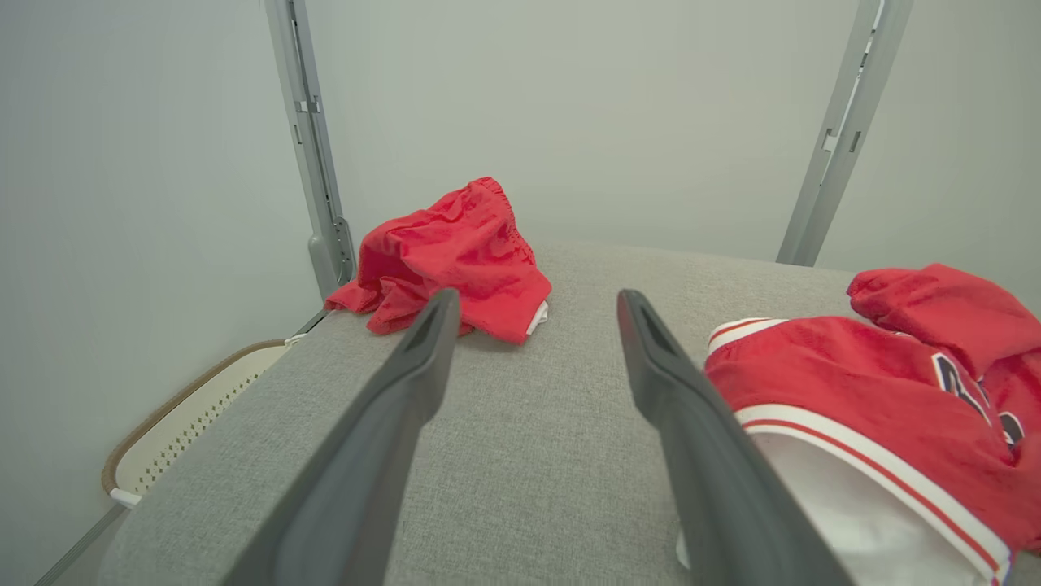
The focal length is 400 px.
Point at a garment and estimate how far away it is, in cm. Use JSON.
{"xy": [457, 247], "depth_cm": 32.3}
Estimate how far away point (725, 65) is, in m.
0.65
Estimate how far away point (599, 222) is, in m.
0.81
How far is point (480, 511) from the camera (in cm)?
21.9
